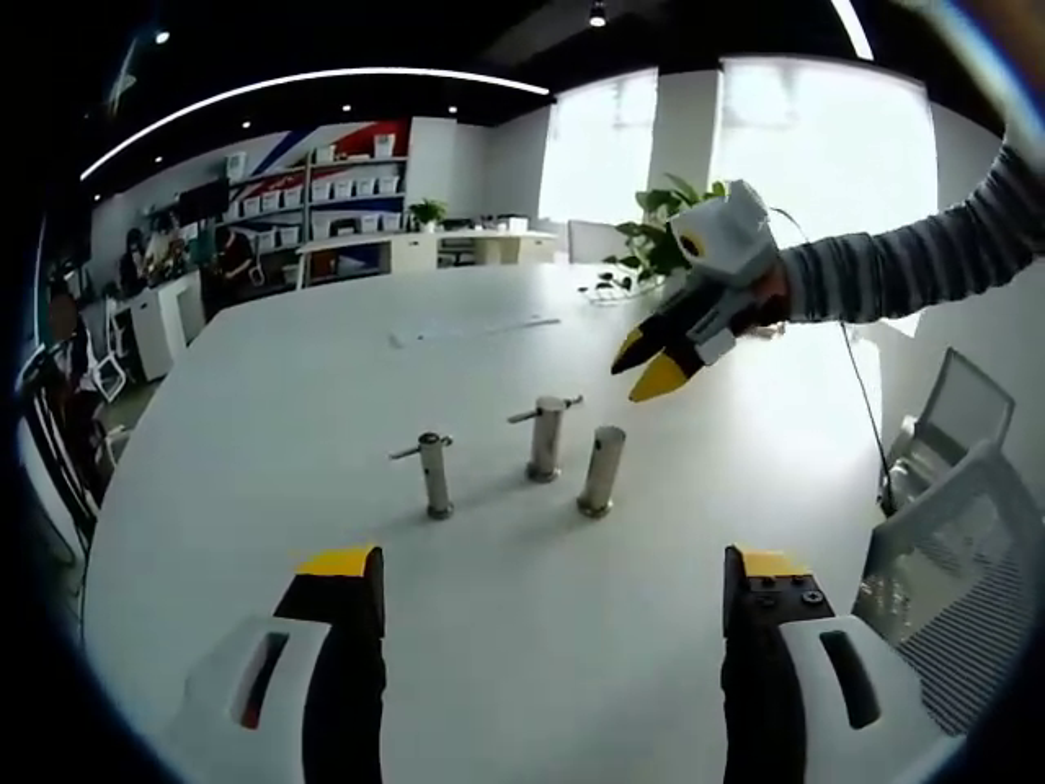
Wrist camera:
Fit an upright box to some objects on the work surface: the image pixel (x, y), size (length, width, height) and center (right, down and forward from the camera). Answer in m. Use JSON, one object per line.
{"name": "metal cylinder", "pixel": [430, 445], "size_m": [0.017, 0.010, 0.063], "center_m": [-0.053, 0.055, 0.208]}
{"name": "metal cylinder", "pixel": [595, 500], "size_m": [0.022, 0.016, 0.064], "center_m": [0.052, 0.056, 0.219]}

